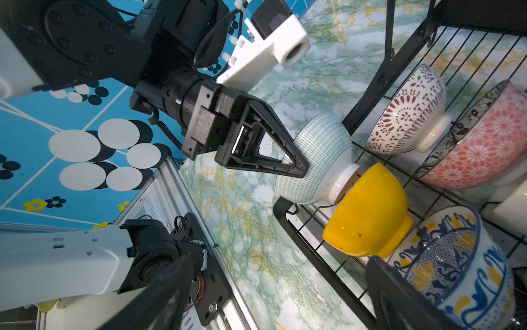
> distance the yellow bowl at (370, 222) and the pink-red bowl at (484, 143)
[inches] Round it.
I get 5 inches.
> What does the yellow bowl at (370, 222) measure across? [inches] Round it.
It measures about 3 inches.
